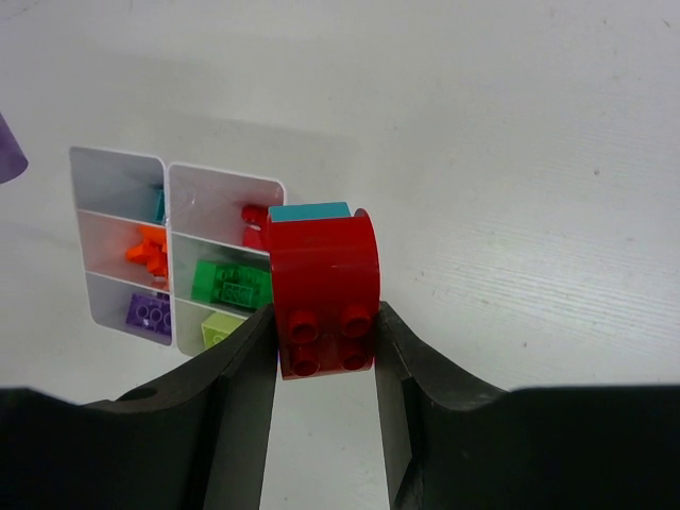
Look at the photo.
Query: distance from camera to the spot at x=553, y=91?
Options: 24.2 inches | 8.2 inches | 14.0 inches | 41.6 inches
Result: 14.0 inches
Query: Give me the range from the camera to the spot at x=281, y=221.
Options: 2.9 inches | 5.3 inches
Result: 5.3 inches
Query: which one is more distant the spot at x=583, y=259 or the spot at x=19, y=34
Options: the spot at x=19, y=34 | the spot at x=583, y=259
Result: the spot at x=19, y=34
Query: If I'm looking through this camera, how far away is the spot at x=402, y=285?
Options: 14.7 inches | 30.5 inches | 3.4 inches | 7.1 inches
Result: 14.7 inches
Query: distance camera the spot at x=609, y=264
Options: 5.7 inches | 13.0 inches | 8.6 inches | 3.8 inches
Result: 13.0 inches
